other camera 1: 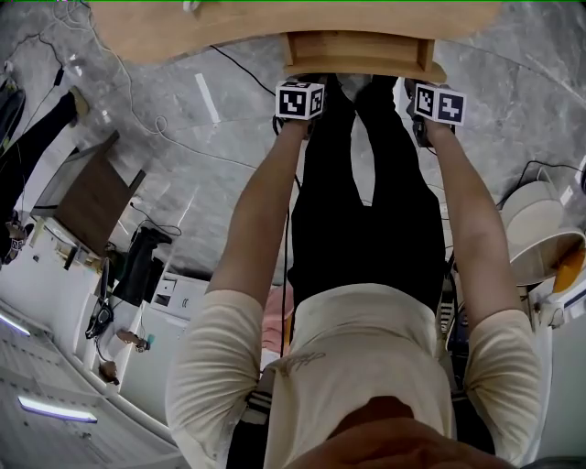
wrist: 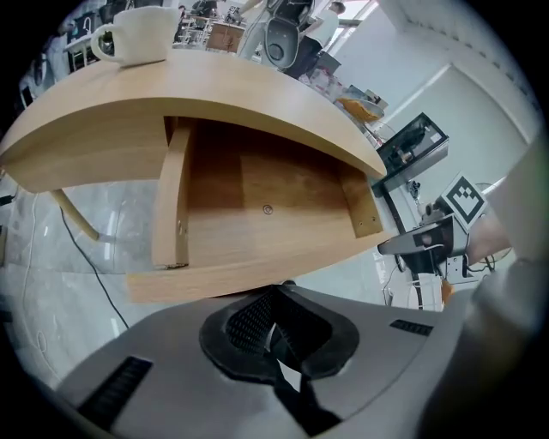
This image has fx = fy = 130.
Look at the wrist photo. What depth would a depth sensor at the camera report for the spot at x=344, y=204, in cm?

29.2 centimeters.

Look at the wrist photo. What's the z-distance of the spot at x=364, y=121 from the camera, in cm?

123.3 centimeters.

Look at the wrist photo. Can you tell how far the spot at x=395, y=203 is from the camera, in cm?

156.3 centimeters.

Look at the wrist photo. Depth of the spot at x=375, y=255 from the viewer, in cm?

94.6 centimeters.

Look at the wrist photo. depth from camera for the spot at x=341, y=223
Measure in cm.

26.5 centimeters.

